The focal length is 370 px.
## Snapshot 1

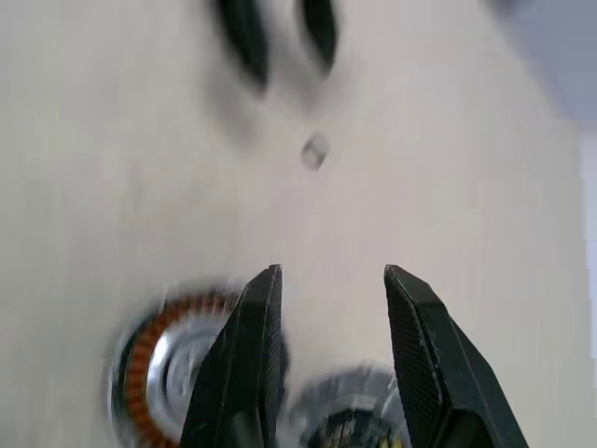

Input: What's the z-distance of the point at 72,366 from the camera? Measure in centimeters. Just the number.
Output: 14.2
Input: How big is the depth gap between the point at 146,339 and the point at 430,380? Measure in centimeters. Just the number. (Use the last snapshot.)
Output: 9.0
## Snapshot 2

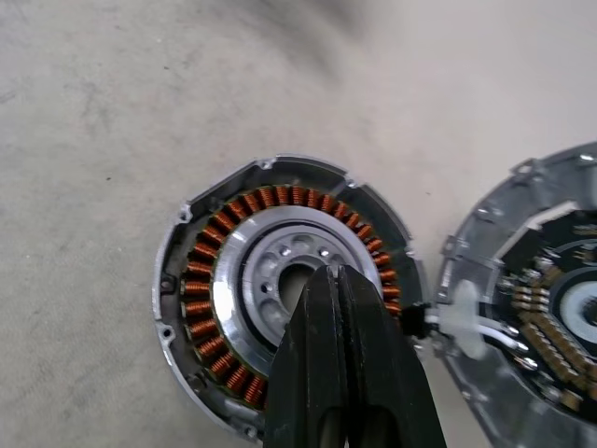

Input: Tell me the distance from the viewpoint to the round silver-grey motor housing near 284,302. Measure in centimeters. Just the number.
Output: 11.8
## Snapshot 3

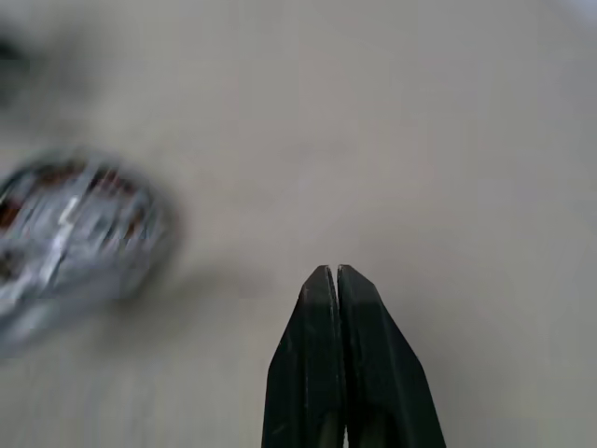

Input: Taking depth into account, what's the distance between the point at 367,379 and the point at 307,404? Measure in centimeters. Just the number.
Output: 1.1
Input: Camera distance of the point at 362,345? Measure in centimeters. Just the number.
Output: 6.9
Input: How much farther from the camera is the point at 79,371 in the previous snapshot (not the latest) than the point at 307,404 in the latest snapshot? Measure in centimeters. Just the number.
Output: 3.8
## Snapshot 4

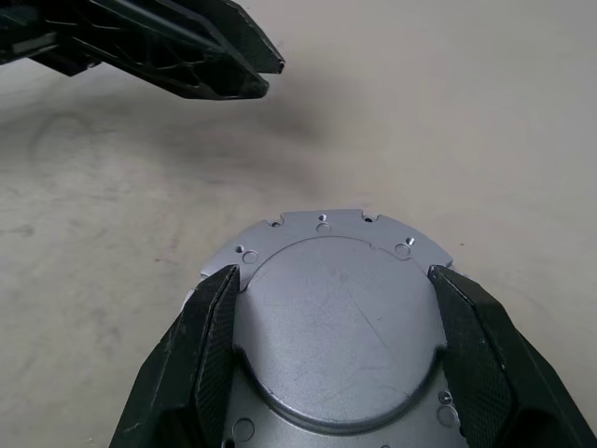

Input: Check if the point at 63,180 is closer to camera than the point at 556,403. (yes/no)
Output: no
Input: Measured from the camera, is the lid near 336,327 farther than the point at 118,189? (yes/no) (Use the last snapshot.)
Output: no
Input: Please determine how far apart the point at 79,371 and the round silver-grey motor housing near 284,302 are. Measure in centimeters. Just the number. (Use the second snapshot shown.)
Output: 6.0
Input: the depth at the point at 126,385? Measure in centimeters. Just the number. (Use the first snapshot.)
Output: 15.0
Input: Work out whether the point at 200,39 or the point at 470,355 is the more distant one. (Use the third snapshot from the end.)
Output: point at 200,39
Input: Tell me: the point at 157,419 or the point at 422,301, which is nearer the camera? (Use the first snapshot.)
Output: point at 422,301
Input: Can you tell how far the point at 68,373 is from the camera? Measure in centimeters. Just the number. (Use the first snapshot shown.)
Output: 14.1
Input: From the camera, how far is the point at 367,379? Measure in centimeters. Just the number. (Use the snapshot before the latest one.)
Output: 6.4
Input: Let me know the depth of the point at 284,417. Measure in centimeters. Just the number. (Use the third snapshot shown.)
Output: 6.0
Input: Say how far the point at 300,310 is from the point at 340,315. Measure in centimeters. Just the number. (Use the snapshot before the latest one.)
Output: 0.8
